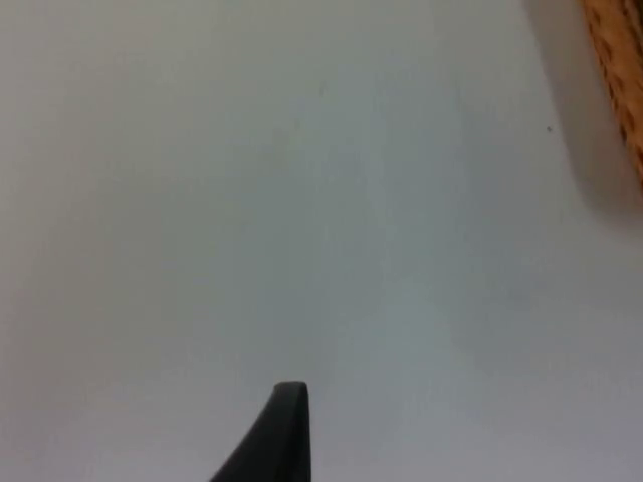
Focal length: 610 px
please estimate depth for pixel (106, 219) Approx. 386mm.
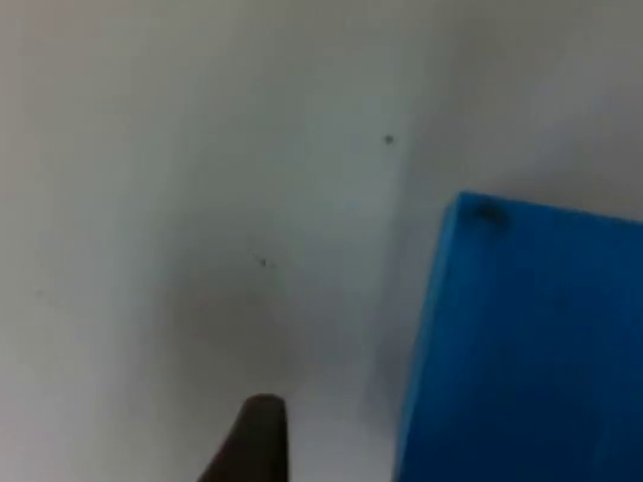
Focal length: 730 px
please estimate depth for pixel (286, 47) Approx. 155mm.
